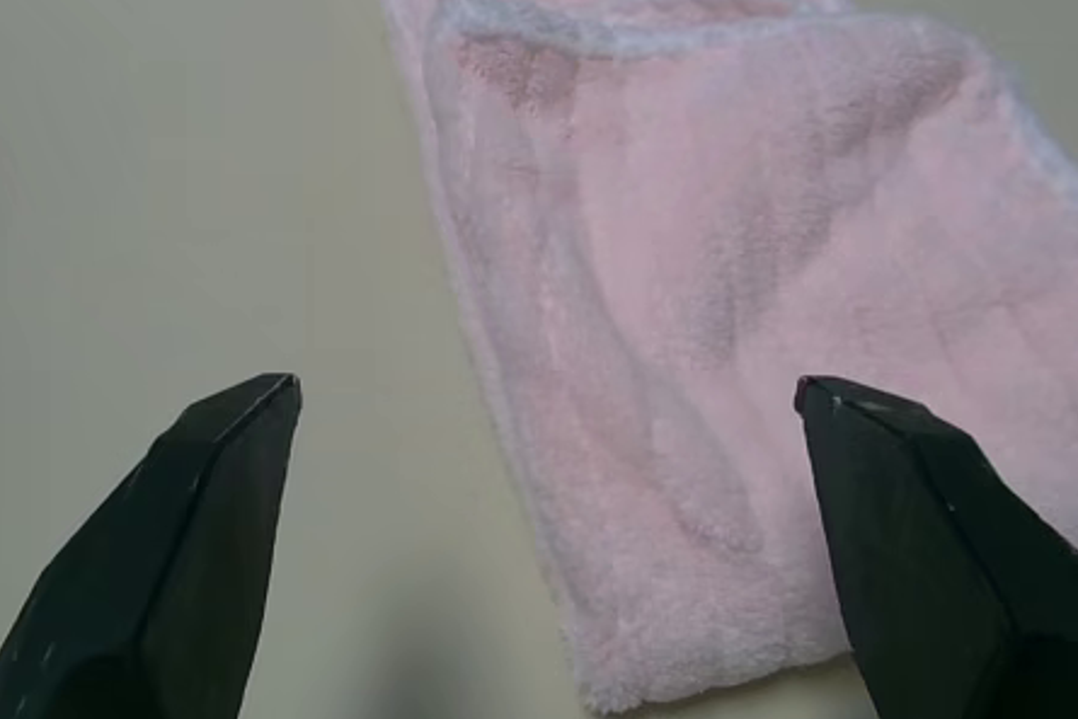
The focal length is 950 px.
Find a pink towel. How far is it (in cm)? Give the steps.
Pixel: (718, 185)
Edge pixels: (447, 251), (1000, 72)
Apparent span = √((1000 - 447)² + (251 - 72)²) = 581 px
True span ≈ 13.2 cm
Distance = focal length · true span / apparent span = 950 · 13.2 / 581 = 21.6 cm
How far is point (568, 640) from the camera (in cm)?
16.2
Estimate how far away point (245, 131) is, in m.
0.225
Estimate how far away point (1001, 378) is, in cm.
18.2
